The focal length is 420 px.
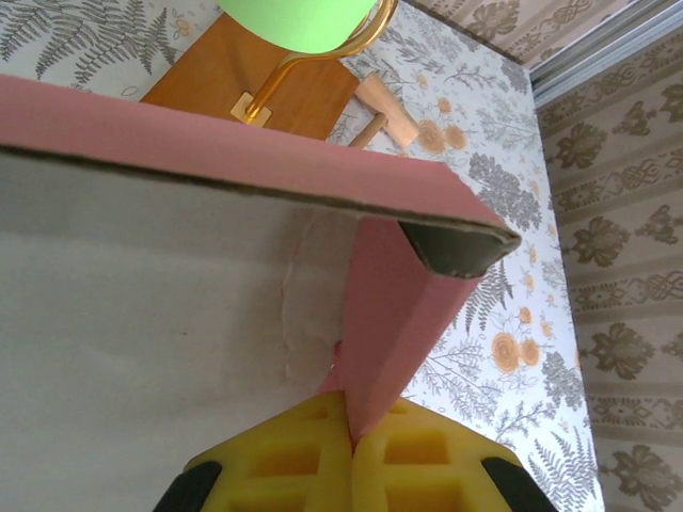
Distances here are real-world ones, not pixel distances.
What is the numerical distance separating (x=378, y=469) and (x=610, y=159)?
24.26 inches

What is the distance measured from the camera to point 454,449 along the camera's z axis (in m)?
0.066

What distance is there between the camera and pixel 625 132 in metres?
0.533

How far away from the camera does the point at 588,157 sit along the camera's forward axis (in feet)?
1.878

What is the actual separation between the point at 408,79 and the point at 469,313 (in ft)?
0.840

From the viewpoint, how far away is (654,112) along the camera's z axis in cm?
50.6

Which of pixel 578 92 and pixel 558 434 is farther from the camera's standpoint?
pixel 578 92

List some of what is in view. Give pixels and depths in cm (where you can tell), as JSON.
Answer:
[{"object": "gold wire stand", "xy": [298, 58]}, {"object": "pink thin-cardboard paper box", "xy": [397, 304]}, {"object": "brown rectangular wooden board", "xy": [240, 80], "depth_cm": 31.5}]

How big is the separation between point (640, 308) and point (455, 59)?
375mm

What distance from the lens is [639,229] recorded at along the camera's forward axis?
1.657 feet

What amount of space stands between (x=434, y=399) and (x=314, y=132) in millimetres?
250

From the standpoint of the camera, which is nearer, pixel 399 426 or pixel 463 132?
pixel 399 426

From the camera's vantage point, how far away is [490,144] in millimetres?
502

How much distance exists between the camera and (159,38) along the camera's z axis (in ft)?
1.005

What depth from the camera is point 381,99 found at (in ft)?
1.259

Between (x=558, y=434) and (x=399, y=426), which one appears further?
(x=558, y=434)

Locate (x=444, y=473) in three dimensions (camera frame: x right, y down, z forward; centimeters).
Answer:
(1.4, 3.2, 6.0)

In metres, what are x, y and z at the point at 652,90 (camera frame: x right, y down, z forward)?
(0.382, -0.206, 0.511)
